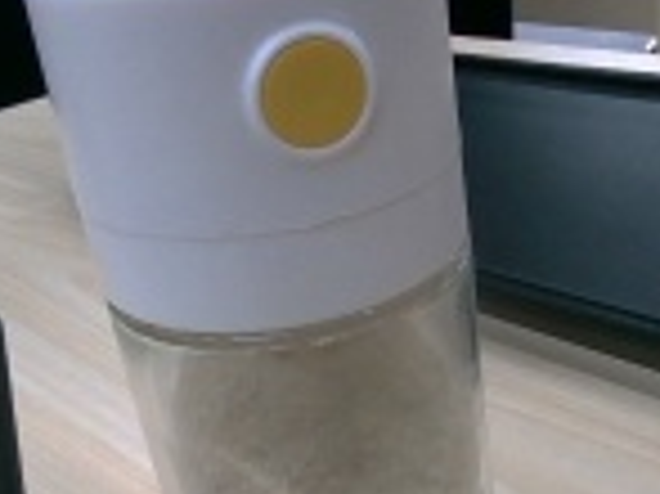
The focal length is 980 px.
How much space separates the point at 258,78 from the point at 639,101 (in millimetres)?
382

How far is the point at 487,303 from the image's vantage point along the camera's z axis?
30.7 centimetres

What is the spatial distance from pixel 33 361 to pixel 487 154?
0.680 feet

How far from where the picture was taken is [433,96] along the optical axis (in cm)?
13.8

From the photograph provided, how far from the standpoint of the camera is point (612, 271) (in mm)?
308

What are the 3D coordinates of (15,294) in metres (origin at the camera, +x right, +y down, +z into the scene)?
(-0.119, 0.018, 0.379)

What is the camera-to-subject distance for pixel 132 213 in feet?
0.445

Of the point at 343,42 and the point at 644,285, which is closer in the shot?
the point at 343,42

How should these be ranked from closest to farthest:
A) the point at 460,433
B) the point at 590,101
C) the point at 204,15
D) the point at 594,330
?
the point at 204,15
the point at 460,433
the point at 594,330
the point at 590,101

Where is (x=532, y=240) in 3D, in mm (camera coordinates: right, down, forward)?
(71, -2, 337)

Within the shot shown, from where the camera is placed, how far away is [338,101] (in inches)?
4.93

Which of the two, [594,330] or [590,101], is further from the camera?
[590,101]

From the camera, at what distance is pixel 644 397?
0.831ft

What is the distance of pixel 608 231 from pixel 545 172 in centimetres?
6.4

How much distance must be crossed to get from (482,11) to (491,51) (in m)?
0.797

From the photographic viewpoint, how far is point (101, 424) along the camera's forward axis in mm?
284

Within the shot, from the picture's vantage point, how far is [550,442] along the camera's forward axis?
0.242 meters

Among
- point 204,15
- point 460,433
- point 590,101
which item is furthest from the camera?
point 590,101

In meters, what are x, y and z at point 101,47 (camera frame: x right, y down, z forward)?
(-0.028, -0.025, 0.124)

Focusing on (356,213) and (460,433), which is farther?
(460,433)

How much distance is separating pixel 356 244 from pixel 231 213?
0.059 ft

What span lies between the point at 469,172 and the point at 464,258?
0.258m

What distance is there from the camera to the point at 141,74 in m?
0.124
